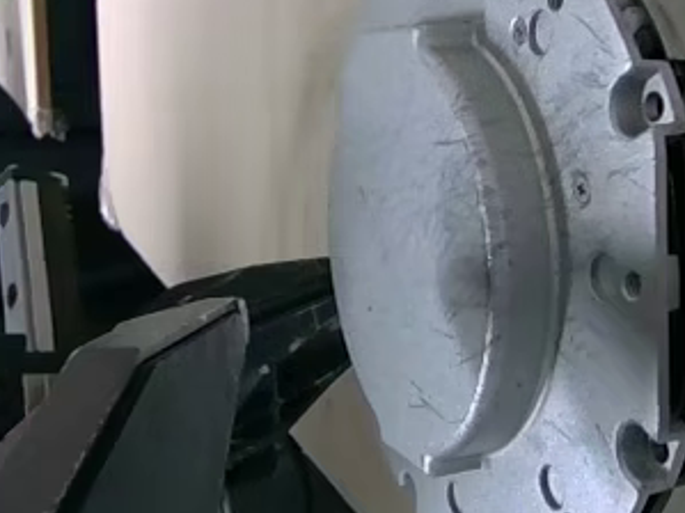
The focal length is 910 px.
point (x=310, y=111) depth value	25.9 centimetres
closer one (point (x=550, y=259), point (x=356, y=227))	Point (x=550, y=259)
point (x=289, y=159) rearward offset from point (x=225, y=408)	17.4 centimetres
point (x=225, y=408) / point (x=550, y=259) distance	4.0 centimetres
